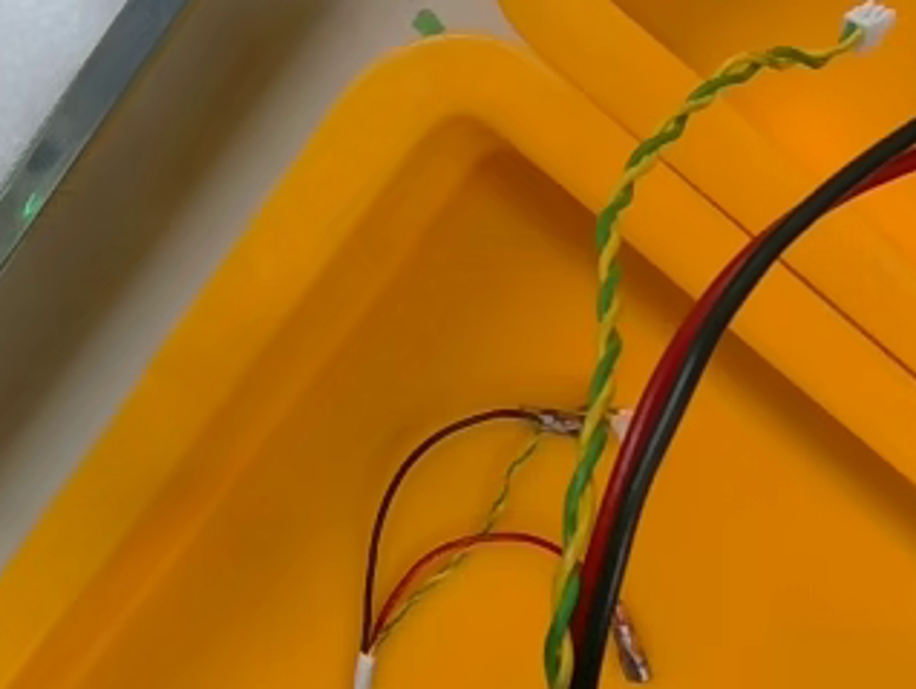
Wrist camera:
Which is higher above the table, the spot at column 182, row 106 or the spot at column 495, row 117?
The spot at column 495, row 117
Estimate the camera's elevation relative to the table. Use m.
0.285 metres
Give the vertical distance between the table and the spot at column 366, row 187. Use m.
0.072 metres
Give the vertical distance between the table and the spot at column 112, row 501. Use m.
0.070 metres
